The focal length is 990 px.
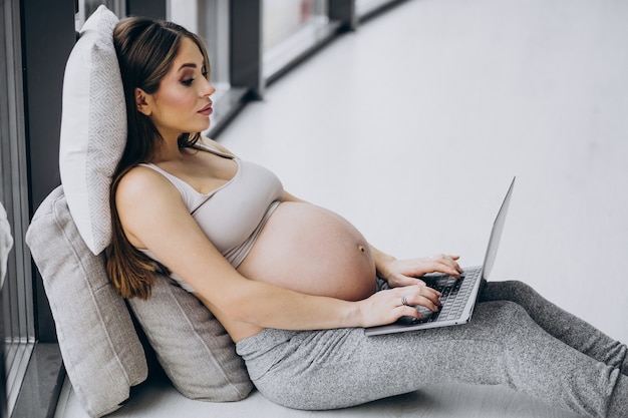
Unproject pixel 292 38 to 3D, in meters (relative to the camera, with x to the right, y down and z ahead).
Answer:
(-0.14, -1.08, 6.27)

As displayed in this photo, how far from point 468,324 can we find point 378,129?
273 cm

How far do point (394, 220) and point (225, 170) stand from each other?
56.6 inches

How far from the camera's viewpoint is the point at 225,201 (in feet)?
6.86

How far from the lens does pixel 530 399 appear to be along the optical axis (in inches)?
89.7

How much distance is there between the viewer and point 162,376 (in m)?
2.32

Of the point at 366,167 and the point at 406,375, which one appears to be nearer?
the point at 406,375

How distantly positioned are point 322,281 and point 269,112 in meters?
2.95

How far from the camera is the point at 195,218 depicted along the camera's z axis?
6.72ft

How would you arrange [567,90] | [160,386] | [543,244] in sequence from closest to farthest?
1. [160,386]
2. [543,244]
3. [567,90]

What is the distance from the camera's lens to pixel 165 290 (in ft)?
6.88

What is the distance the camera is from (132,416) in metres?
2.17

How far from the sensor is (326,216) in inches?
86.3

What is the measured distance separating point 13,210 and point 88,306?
355mm

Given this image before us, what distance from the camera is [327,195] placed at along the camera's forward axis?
3766 millimetres

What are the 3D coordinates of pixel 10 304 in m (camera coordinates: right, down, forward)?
(-0.70, 0.22, 2.28)

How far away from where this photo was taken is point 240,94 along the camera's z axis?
5.02 metres

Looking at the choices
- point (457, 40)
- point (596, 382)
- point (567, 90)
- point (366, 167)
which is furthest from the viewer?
point (457, 40)

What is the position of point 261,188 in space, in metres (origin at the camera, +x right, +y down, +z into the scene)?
(-0.12, -0.04, 2.18)

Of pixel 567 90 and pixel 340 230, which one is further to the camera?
pixel 567 90

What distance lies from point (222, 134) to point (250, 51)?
0.68 m

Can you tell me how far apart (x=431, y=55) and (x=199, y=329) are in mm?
4304

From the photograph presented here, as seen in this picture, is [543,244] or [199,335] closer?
[199,335]
